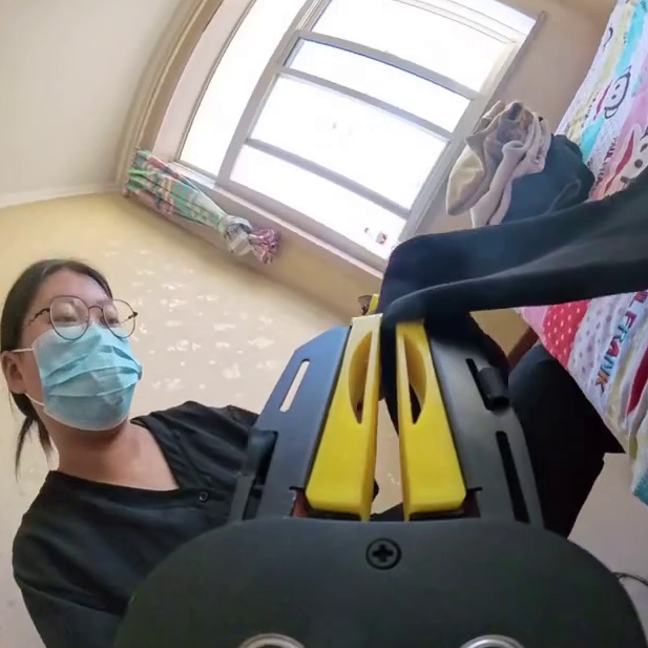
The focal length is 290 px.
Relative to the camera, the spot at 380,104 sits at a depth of 1.24 m.
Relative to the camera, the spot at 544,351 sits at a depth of 0.35 m.
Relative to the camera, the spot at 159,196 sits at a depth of 1.53 m.
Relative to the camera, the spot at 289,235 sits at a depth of 1.49 m.
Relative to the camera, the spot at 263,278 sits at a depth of 1.53 m.
